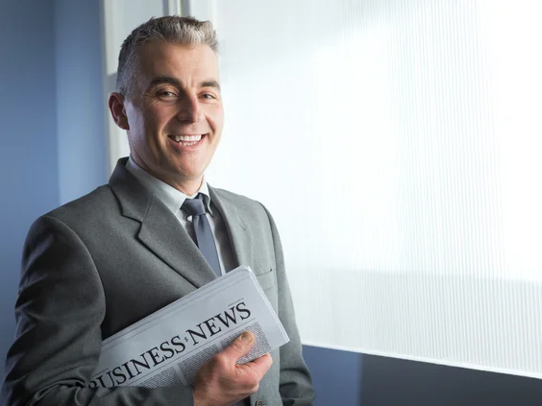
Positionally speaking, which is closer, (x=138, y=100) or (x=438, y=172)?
(x=138, y=100)

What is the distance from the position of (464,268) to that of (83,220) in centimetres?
84

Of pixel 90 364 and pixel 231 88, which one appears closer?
pixel 90 364

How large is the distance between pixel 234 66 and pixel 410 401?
3.61ft

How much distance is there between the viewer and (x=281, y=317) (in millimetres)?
1310

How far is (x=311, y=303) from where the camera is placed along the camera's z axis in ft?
5.47

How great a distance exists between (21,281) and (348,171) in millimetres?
864

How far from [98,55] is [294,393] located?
1735 millimetres

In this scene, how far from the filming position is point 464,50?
1.31 metres

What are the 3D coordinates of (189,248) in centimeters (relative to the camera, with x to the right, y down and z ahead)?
(-15, 8, 108)

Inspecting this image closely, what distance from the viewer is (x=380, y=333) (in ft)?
4.96

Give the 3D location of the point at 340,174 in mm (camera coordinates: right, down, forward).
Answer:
(186, -77, 1575)

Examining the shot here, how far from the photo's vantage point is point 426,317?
142 centimetres

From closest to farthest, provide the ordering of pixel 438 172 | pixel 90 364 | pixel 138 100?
1. pixel 90 364
2. pixel 138 100
3. pixel 438 172

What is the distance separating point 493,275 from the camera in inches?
50.9

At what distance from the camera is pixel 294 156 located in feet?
5.54

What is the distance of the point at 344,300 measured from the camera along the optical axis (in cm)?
159

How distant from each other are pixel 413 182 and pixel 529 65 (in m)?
0.36

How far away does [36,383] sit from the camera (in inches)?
35.7

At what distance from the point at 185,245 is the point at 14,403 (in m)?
0.38

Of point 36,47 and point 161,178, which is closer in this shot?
point 161,178

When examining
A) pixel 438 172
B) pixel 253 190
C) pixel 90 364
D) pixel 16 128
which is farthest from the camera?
pixel 16 128

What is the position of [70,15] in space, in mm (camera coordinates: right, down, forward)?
(-865, -809, 2550)
